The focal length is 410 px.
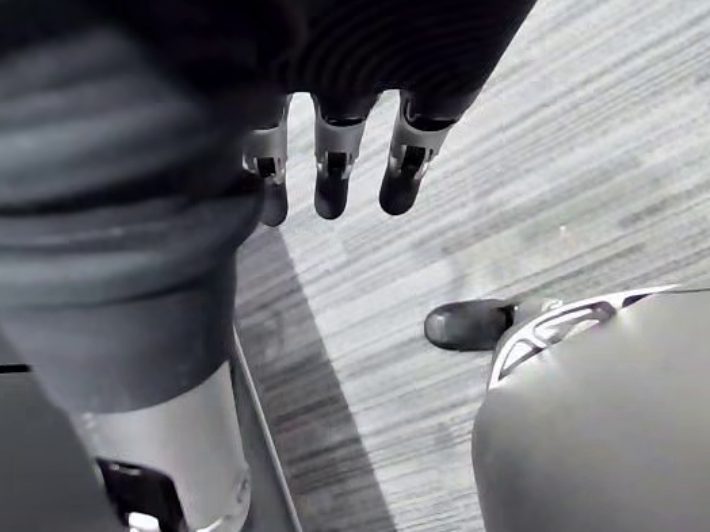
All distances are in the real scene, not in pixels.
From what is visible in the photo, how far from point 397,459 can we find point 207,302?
0.588 metres

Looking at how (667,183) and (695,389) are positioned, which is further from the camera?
(667,183)

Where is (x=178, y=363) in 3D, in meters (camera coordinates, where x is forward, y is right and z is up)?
(0.060, -0.027, -0.015)

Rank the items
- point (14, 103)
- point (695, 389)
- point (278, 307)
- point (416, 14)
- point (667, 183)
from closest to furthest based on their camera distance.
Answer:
point (14, 103), point (416, 14), point (695, 389), point (667, 183), point (278, 307)

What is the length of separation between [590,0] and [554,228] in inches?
12.26

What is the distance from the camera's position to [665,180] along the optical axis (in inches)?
20.38

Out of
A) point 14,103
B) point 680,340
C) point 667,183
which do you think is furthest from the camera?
point 667,183

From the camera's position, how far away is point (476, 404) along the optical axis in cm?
55.4

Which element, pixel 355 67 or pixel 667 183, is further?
pixel 667 183

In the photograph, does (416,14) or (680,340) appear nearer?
(416,14)

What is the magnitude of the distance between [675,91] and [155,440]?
2.198 ft

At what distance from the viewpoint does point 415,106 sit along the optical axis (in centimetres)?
11.2

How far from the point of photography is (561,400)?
16.5cm

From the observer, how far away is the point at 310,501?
608 millimetres

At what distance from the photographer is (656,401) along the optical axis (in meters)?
0.143

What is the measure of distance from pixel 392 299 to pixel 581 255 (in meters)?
0.248

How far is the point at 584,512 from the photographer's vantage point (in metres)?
0.125

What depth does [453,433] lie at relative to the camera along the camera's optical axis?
0.558 metres

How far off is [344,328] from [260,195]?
0.574 metres

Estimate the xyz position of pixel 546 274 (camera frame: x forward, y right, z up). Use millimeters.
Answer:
(547, 245, -11)

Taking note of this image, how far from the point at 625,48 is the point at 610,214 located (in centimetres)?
21.8

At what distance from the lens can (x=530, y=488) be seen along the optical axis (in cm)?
14.5

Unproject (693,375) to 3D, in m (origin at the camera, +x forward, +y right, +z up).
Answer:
(0.146, 0.114, -0.037)
